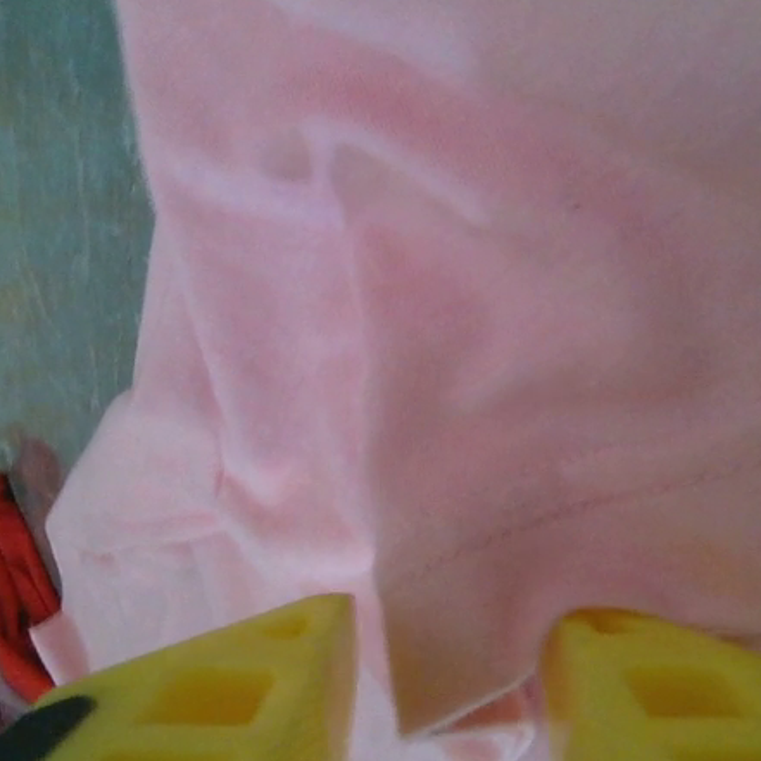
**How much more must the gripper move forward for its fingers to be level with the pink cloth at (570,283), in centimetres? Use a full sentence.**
To be level with the pink cloth at (570,283), the gripper must still advance 1.5 cm.

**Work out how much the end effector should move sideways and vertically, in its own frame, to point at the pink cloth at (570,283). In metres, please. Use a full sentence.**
In the gripper's frame, pointing the fingers straight at the pink cloth at (570,283) calls for a shift of 0.016 m to the right and 0.044 m up.

